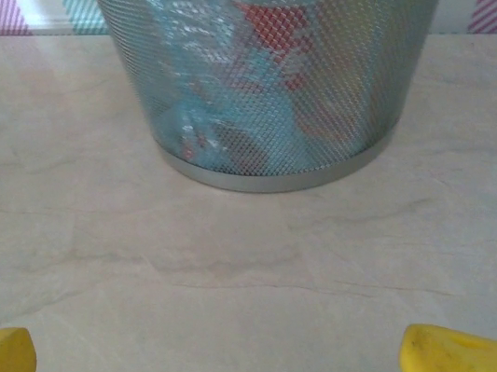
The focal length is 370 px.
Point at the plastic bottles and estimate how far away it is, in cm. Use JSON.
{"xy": [275, 24], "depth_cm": 16.1}
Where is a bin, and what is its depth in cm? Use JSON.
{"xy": [197, 67], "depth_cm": 18.3}
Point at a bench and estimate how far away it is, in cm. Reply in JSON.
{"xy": [197, 263], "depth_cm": 23.1}
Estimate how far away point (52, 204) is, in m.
0.289
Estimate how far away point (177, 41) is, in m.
0.175
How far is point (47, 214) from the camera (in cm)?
28.2
